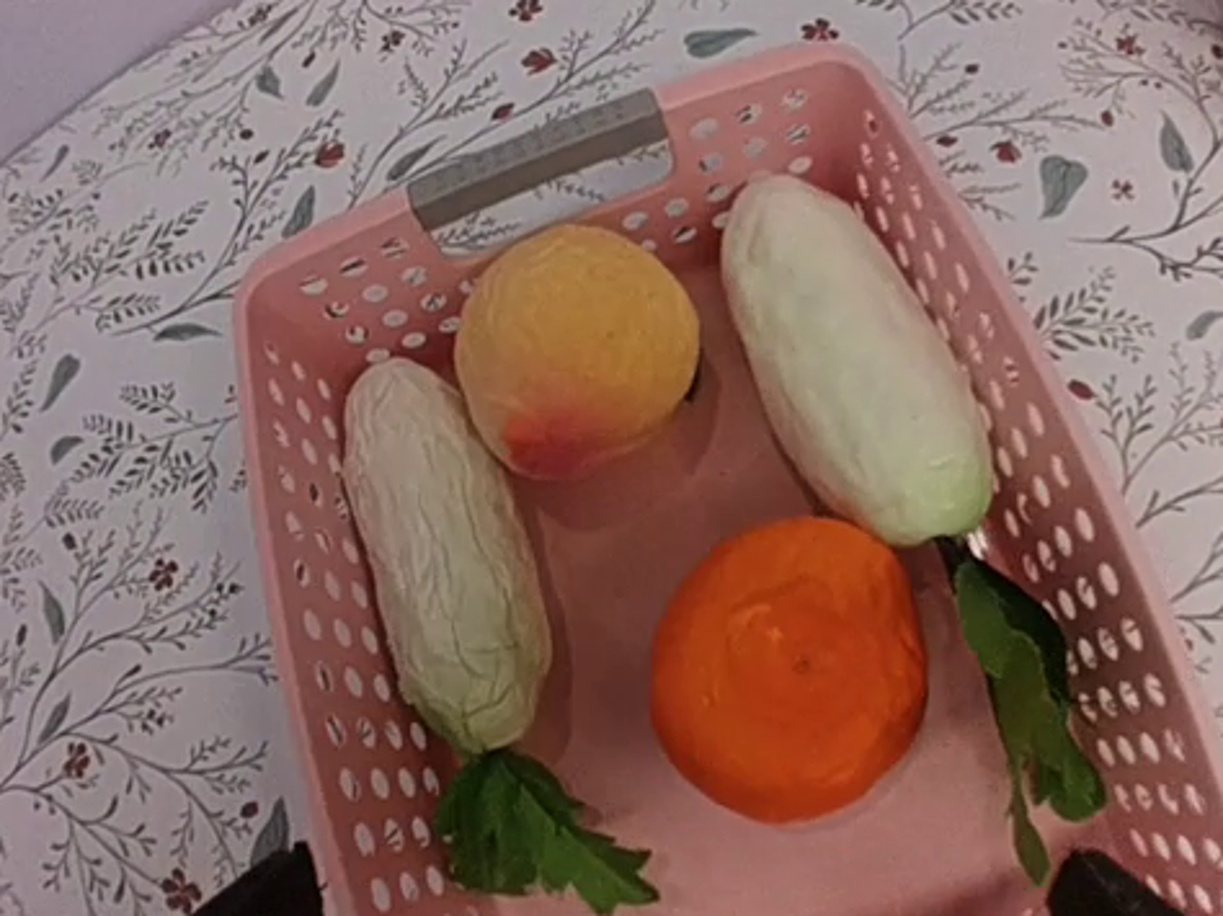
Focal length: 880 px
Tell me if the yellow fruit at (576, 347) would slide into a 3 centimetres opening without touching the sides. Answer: no
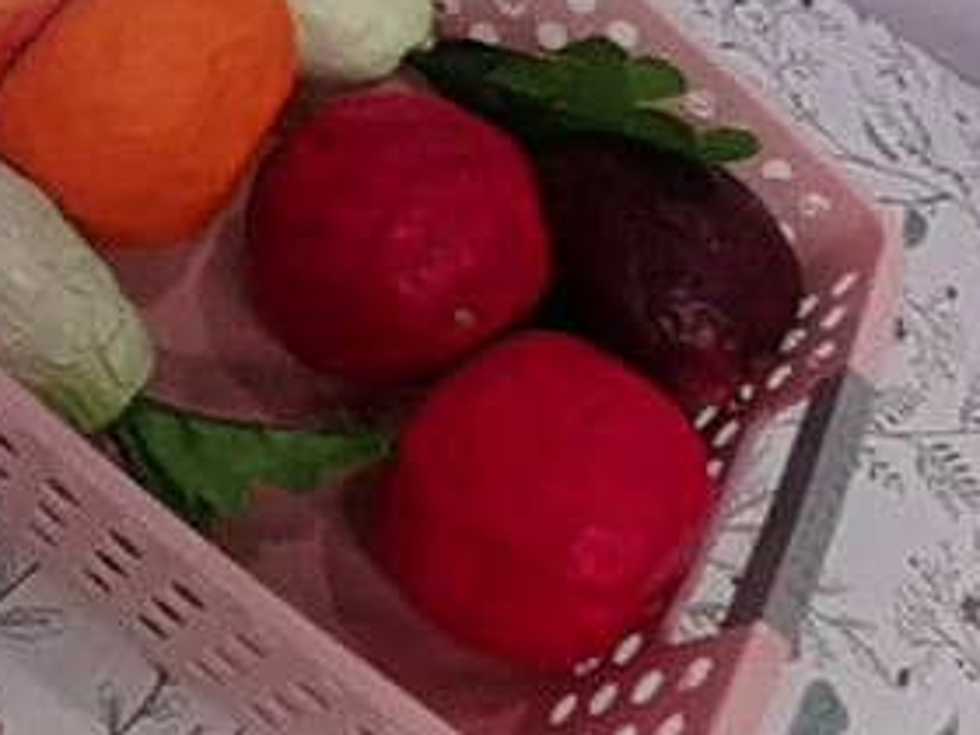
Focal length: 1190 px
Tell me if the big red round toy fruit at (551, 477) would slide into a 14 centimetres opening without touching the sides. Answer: yes
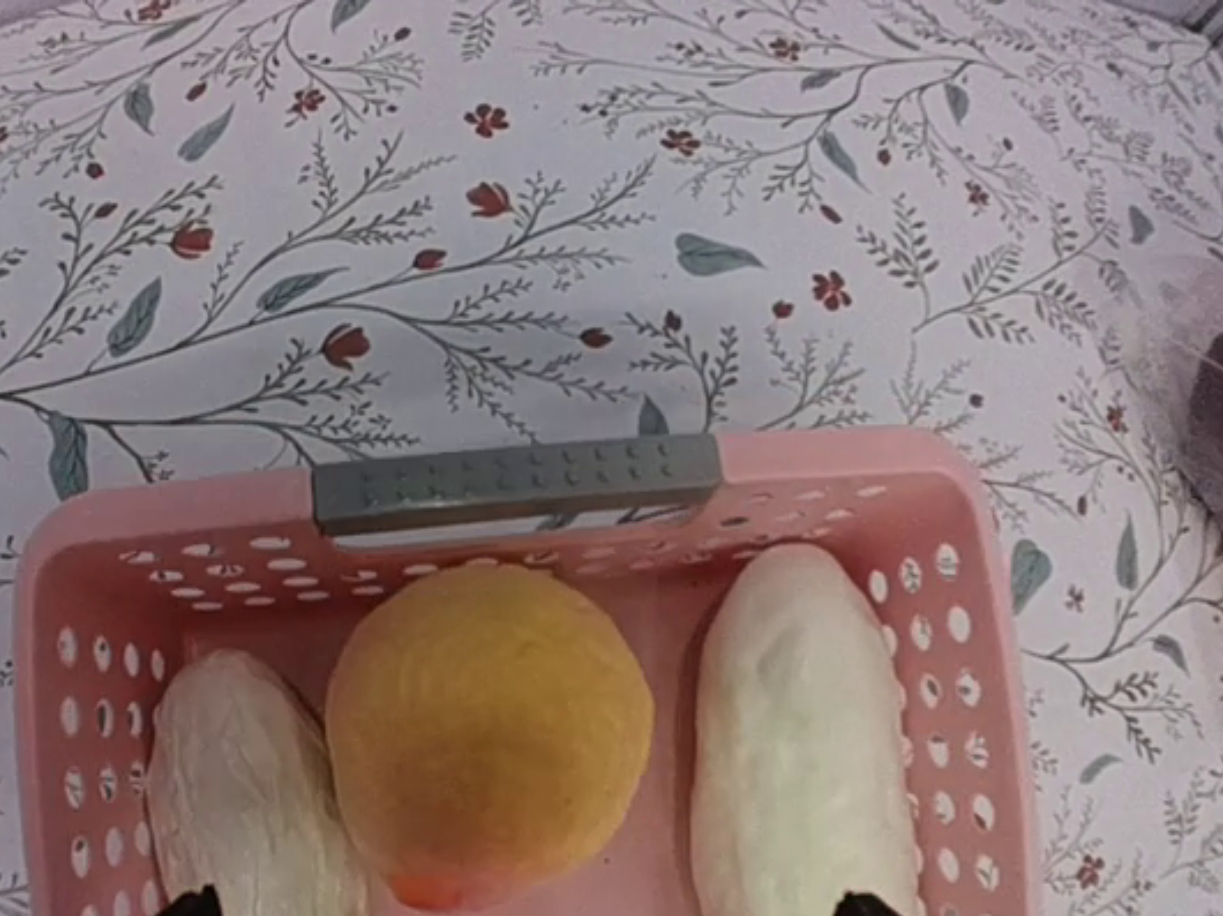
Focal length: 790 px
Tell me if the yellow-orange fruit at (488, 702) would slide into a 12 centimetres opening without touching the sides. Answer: yes
